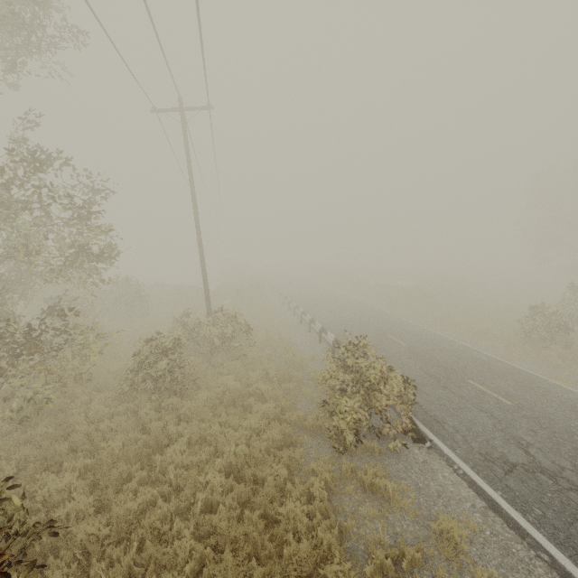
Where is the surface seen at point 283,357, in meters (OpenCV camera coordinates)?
(-0.28, 3.20, 13.57)

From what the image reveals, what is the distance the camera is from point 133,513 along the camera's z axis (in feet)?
19.0

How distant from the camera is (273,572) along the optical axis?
502 cm

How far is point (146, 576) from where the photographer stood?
4719mm

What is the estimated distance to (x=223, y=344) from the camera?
14211 mm

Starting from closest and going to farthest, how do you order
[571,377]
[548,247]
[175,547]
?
[175,547]
[571,377]
[548,247]

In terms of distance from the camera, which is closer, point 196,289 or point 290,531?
point 290,531

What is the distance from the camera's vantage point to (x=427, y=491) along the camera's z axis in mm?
6488

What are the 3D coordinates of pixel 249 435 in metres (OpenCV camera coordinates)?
(-1.12, 4.19, 8.24)

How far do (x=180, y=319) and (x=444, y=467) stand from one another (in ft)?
38.1

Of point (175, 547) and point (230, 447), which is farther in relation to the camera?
point (230, 447)

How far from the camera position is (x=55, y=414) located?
9125mm

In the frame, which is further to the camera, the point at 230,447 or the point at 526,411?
the point at 526,411

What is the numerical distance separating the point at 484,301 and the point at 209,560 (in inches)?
1233

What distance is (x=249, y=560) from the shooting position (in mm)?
5172

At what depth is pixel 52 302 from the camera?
14398 mm

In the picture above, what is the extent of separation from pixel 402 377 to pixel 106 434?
810 centimetres

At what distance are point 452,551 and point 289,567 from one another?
112 inches

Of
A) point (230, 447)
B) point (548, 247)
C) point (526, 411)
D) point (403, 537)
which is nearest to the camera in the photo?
point (403, 537)

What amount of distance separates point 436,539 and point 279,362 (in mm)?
8797

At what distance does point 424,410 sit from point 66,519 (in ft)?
31.4

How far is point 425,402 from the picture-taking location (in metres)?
9.82

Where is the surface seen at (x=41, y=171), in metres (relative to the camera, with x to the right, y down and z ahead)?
(-6.12, -2.92, 7.16)
